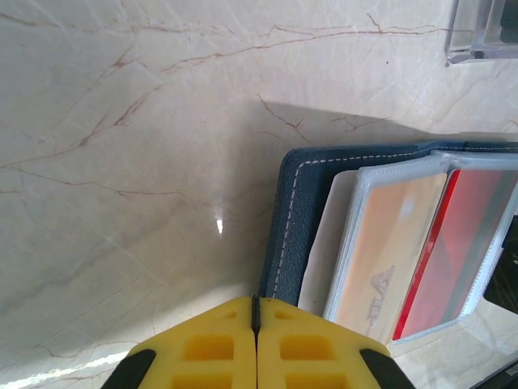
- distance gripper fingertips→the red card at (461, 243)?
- approx 0.108 metres
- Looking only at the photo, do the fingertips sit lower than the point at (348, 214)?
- Yes.
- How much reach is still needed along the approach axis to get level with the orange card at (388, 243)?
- 0.022 metres more.
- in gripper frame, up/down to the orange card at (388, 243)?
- Just 0.010 metres up.
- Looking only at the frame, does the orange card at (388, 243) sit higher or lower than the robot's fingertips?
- In the frame, the orange card at (388, 243) appears higher than the robot's fingertips.
